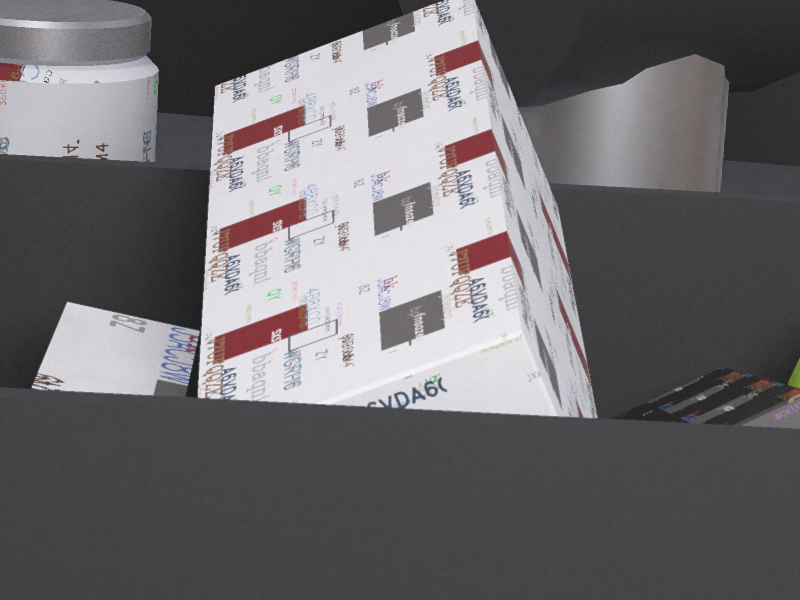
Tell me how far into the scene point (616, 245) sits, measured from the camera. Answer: 85.7 centimetres
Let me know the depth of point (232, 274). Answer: 69.7 centimetres
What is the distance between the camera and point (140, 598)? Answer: 61.4 centimetres
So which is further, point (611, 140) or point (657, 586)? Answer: Point (611, 140)
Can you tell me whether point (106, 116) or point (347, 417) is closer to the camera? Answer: Point (347, 417)
